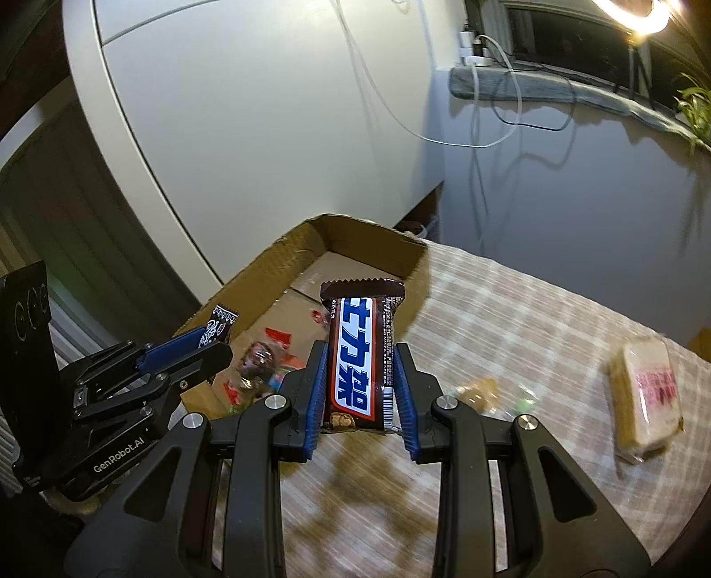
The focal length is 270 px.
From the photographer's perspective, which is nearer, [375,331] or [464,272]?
[375,331]

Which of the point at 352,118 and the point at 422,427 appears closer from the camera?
the point at 422,427

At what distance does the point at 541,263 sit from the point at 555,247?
0.075 m

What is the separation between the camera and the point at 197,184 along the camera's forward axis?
10.64 inches

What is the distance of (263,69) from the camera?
0.260m

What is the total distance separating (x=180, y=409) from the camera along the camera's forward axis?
244mm

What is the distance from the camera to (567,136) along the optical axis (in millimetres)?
395

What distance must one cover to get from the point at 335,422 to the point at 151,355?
134 millimetres

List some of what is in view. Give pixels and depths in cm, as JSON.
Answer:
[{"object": "brown chocolate bar", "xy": [361, 356], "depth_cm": 11.0}, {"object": "checked tablecloth", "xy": [511, 320], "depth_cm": 24.5}]

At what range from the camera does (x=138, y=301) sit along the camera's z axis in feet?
1.155

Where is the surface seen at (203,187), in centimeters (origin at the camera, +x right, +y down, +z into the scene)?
(-18.3, -11.1, 27.7)

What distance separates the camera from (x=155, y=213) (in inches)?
9.23

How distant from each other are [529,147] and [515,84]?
0.506 ft

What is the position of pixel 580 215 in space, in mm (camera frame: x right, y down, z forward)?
(540, -156, 484)

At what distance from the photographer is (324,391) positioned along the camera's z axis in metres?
0.097

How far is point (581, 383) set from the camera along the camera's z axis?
177 mm

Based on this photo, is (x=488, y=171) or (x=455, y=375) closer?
(x=455, y=375)

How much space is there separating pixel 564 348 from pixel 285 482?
0.287m
